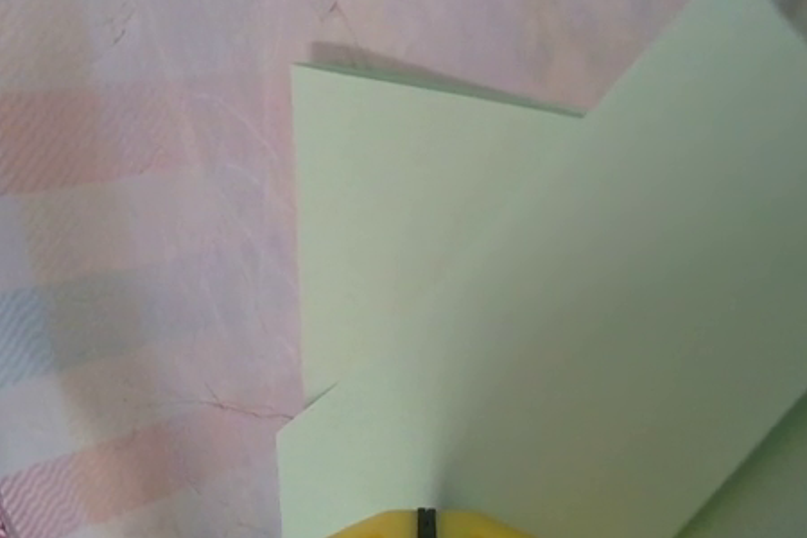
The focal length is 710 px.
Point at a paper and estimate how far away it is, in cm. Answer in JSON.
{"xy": [727, 219], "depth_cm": 5.5}
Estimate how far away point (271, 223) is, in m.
0.113
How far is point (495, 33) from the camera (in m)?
0.069
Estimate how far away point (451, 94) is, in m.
0.076
